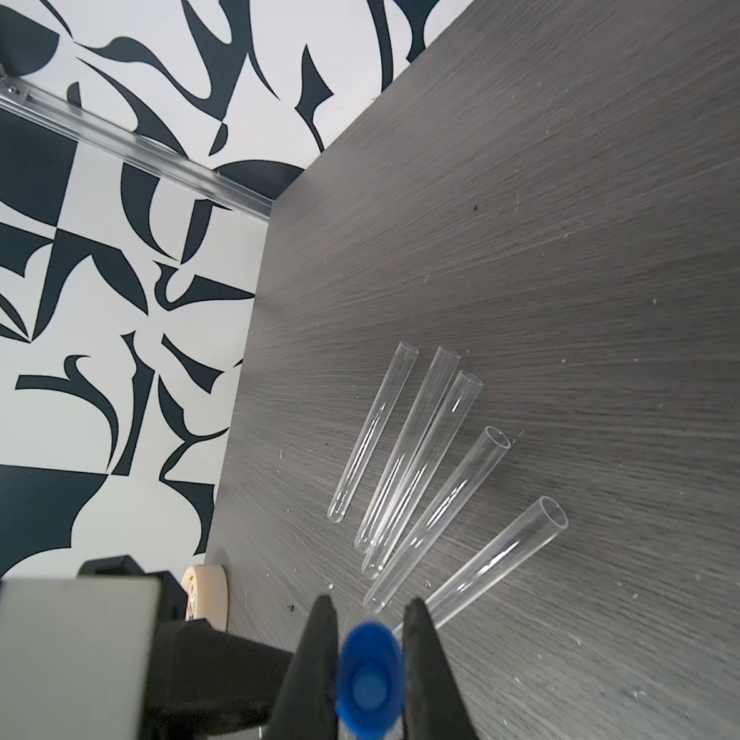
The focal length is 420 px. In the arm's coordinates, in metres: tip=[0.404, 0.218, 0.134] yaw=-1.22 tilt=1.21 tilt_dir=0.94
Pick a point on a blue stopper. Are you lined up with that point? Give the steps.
Blue stopper: pixel (371, 691)
Spot straight below the gripper: (652, 608)
Error right in the image ~ 0.005 m (measured parallel to the ground, though from here the point appears left of the landing spot)
Error up in the image ~ -0.012 m
Image right, in the arm's axes = (cos(yaw), sin(yaw)) = (cos(-1.22), sin(-1.22)) = (0.344, -0.939)
Image up, in the arm's axes = (-sin(yaw), cos(yaw)) = (0.939, 0.344)
Move = error right * image right + error up * image up = 0.005 * (0.344, -0.939) + (-0.012) * (0.939, 0.344) = (-0.010, -0.009) m
Goal = tip + move = (0.404, 0.218) + (-0.010, -0.009) = (0.394, 0.209) m
Length of the move = sqrt((-0.010)**2 + (-0.009)**2) = 0.013 m
Lined up (within 0.02 m)? 0.013 < 0.02, so yes
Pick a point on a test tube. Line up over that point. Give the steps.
Test tube: pixel (542, 522)
Spot straight below the gripper: (652, 608)
Error right in the image ~ -0.039 m
Error up in the image ~ 0.032 m
Image right, in the arm's axes = (cos(yaw), sin(yaw)) = (cos(-1.22), sin(-1.22)) = (0.344, -0.939)
Image up, in the arm's axes = (-sin(yaw), cos(yaw)) = (0.939, 0.344)
Move = error right * image right + error up * image up = -0.039 * (0.344, -0.939) + 0.032 * (0.939, 0.344) = (0.017, 0.048) m
Goal = tip + move = (0.404, 0.218) + (0.017, 0.048) = (0.421, 0.266) m
Length of the move = sqrt(0.017**2 + 0.048**2) = 0.051 m
Lined up to begin with (within 0.02 m)? 0.051 >= 0.02, so no
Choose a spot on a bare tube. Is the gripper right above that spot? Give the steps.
Bare tube: pixel (446, 360)
Spot straight below the gripper: (652, 608)
Error right in the image ~ -0.086 m
Error up in the image ~ 0.127 m
Image right, in the arm's axes = (cos(yaw), sin(yaw)) = (cos(-1.22), sin(-1.22)) = (0.344, -0.939)
Image up, in the arm's axes = (-sin(yaw), cos(yaw)) = (0.939, 0.344)
Move = error right * image right + error up * image up = -0.086 * (0.344, -0.939) + 0.127 * (0.939, 0.344) = (0.090, 0.124) m
Goal = tip + move = (0.404, 0.218) + (0.090, 0.124) = (0.494, 0.342) m
Length of the move = sqrt(0.090**2 + 0.124**2) = 0.153 m
Lined up (within 0.02 m)? 0.153 >= 0.02, so no
